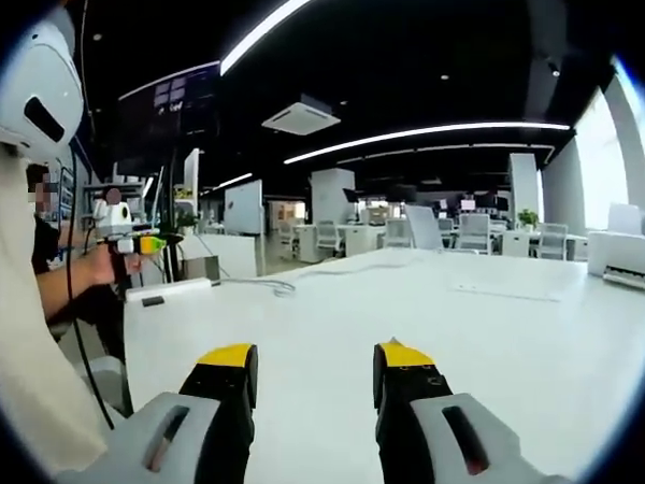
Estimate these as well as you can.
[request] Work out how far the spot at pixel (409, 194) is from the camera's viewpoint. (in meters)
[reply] approx. 4.258 m
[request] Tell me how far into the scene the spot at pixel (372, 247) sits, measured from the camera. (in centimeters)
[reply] approx. 381.9 cm
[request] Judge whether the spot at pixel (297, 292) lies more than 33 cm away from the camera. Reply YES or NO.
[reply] YES
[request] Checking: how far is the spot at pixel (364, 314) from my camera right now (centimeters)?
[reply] approx. 35.9 cm
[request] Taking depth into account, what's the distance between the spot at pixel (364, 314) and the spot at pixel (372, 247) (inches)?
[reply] approx. 139.7 in
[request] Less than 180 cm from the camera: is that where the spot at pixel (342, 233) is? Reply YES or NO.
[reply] NO
